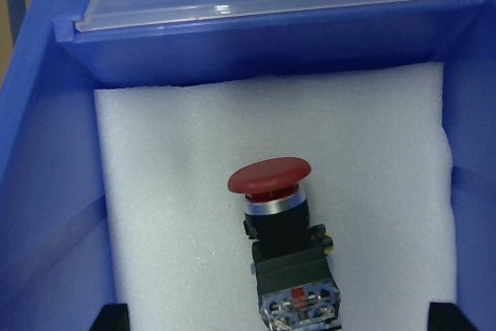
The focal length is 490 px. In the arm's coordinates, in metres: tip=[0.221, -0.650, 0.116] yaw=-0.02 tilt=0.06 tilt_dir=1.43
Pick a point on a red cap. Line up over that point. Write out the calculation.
Red cap: pixel (266, 180)
Spot straight below the gripper: (273, 261)
Offset right in the image ~ -0.002 m
Offset up in the image ~ 0.037 m
Image right, in the arm's axes = (cos(yaw), sin(yaw)) = (cos(-0.02), sin(-0.02)) = (1.000, -0.020)
Image up, in the arm's axes = (-sin(yaw), cos(yaw)) = (0.020, 1.000)
Move = offset right * image right + offset up * image up = -0.002 * (1.000, -0.020) + 0.037 * (0.020, 1.000) = (-0.001, 0.037) m
Goal = tip + move = (0.221, -0.650) + (-0.001, 0.037) = (0.220, -0.613) m
Distance to move = sqrt((-0.001)**2 + 0.037**2) = 0.037 m
Lined up before moving (within 0.02 m)? 0.037 >= 0.02, so no
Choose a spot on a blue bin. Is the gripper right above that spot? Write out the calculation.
Blue bin: pixel (27, 231)
Spot straight below the gripper: (273, 261)
Offset right in the image ~ -0.085 m
Offset up in the image ~ 0.027 m
Image right, in the arm's axes = (cos(yaw), sin(yaw)) = (cos(-0.02), sin(-0.02)) = (1.000, -0.020)
Image up, in the arm's axes = (-sin(yaw), cos(yaw)) = (0.020, 1.000)
Move = offset right * image right + offset up * image up = -0.085 * (1.000, -0.020) + 0.027 * (0.020, 1.000) = (-0.084, 0.029) m
Goal = tip + move = (0.221, -0.650) + (-0.084, 0.029) = (0.137, -0.621) m
Distance to move = sqrt((-0.084)**2 + 0.029**2) = 0.089 m
Lined up (within 0.02 m)? 0.089 >= 0.02, so no
